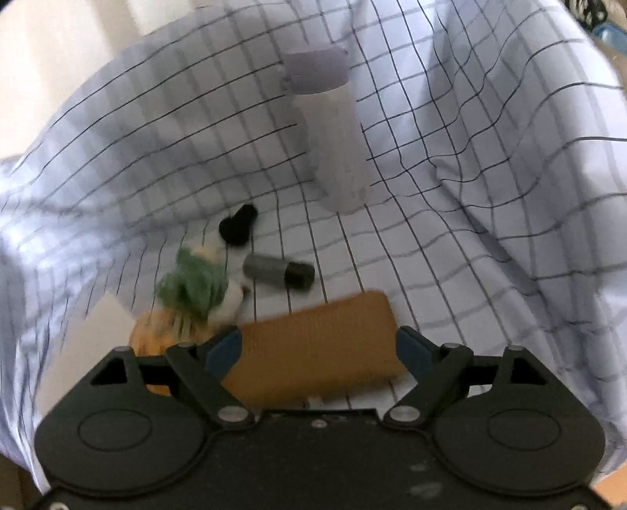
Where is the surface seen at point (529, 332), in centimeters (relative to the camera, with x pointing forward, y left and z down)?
(18.2, -16.3, 5.7)

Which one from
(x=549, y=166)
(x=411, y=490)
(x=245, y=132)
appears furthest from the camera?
(x=245, y=132)

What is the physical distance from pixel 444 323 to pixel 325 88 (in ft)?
0.737

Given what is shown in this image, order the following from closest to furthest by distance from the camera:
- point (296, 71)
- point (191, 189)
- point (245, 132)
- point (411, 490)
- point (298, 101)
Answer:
point (411, 490)
point (296, 71)
point (298, 101)
point (245, 132)
point (191, 189)

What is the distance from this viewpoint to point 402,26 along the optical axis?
23.8 centimetres

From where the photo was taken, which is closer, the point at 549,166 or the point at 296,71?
the point at 549,166

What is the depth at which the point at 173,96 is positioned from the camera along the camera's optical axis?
0.265m

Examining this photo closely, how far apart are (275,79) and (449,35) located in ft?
0.730

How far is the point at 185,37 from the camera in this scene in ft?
0.743

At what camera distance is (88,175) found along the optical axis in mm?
281

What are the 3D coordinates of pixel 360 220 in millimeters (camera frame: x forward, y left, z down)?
(323, -44, -44)

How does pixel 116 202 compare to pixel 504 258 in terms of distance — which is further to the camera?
pixel 116 202

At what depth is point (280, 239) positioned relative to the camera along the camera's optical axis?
1.088 feet

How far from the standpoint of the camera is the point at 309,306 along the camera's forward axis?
254 millimetres

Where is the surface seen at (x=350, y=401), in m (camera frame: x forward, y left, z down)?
(0.200, -0.021, 0.105)

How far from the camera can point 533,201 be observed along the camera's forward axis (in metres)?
0.208

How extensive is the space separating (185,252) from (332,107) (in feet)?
0.634

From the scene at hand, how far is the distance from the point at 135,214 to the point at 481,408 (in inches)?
16.25

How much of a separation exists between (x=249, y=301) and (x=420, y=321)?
0.540ft

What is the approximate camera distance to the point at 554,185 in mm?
159

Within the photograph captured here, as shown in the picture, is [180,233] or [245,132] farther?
[180,233]

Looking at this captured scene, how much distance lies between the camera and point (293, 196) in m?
0.369

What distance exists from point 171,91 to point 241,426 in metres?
0.344
